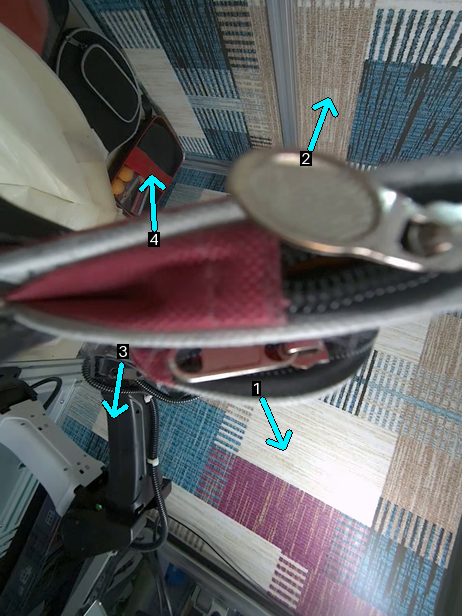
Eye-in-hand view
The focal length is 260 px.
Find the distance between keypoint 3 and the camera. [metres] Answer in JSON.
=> {"result_m": 0.390}
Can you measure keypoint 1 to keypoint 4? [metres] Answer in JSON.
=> {"result_m": 0.780}
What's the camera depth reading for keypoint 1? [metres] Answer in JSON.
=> {"result_m": 0.654}
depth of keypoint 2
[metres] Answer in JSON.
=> {"result_m": 0.474}
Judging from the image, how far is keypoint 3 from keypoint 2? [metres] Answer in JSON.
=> {"result_m": 0.669}
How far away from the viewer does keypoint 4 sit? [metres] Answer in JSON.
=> {"result_m": 0.709}
